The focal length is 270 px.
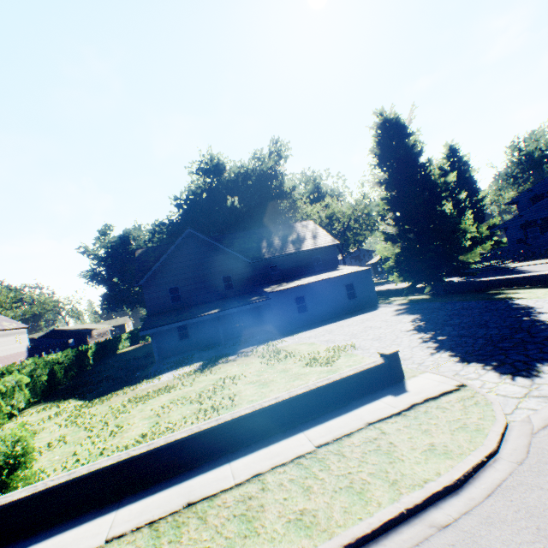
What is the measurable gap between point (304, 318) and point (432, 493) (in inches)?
766

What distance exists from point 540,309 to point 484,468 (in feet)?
37.2

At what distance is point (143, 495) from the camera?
560 cm

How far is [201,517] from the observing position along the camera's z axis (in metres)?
4.62

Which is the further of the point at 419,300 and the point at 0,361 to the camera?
the point at 0,361

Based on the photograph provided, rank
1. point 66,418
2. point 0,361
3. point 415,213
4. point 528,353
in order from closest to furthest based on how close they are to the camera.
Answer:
point 528,353
point 66,418
point 415,213
point 0,361

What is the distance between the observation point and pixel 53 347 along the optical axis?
49.0 m

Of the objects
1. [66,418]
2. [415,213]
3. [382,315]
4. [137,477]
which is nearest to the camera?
[137,477]

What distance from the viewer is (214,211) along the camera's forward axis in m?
45.4

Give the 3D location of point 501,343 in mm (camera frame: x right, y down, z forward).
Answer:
(7616, 2338, 9180)

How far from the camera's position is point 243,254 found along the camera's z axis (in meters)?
28.7

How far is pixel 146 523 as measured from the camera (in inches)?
189

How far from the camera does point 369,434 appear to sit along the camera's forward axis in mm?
5797

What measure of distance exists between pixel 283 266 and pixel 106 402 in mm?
19123

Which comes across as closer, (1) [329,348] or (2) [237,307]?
(1) [329,348]

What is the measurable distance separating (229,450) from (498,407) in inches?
233

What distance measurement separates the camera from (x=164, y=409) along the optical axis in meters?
10.7

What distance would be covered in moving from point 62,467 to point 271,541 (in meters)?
7.54

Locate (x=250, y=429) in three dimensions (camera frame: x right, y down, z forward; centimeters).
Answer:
(-58, 382, 673)

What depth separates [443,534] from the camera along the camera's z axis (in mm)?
3518

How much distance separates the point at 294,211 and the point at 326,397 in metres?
31.5

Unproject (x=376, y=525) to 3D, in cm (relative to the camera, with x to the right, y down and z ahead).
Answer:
(140, 343, 374)

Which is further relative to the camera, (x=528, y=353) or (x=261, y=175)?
(x=261, y=175)
